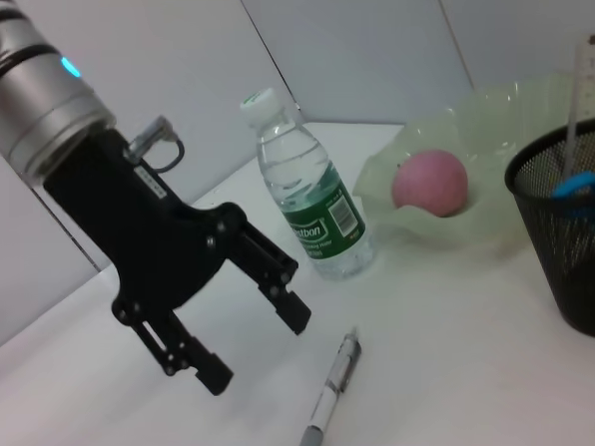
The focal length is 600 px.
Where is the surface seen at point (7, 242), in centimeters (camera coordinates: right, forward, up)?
(-38.3, 80.8, -2.6)

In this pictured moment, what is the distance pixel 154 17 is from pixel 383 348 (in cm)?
61.4

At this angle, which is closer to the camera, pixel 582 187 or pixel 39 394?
pixel 582 187

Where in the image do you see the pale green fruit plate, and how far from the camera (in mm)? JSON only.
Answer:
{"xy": [494, 122], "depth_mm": 582}

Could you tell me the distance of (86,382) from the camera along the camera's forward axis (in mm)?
625

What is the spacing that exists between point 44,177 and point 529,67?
0.43 metres

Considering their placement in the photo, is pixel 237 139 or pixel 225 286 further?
pixel 237 139

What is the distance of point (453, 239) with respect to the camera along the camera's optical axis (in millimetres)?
497

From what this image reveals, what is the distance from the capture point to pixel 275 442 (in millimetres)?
419

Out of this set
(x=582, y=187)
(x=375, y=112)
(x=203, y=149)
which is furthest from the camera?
(x=203, y=149)

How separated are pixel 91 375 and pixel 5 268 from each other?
268 millimetres

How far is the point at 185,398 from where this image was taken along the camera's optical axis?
0.52 m

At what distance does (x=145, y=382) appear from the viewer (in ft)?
1.87

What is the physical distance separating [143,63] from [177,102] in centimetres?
7.1

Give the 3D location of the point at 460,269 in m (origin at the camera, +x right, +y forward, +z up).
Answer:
(0.128, 0.477, -0.037)

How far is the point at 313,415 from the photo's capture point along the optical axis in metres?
0.41

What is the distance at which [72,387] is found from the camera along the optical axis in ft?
2.06

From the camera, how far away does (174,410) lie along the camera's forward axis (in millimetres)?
510

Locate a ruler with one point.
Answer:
[580, 80]

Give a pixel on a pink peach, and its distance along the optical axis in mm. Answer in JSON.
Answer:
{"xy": [429, 181], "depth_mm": 514}
